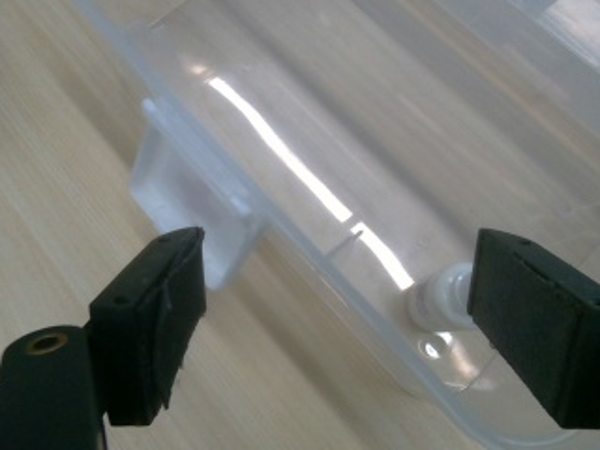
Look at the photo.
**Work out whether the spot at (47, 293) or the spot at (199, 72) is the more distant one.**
The spot at (199, 72)

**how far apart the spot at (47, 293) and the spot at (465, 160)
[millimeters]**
265 millimetres

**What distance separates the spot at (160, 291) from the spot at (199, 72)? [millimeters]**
233 millimetres

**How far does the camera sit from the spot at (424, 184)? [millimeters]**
254 millimetres

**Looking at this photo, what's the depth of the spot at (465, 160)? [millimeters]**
259 millimetres

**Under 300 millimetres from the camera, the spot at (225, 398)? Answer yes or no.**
Yes

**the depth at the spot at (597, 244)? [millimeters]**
246 millimetres

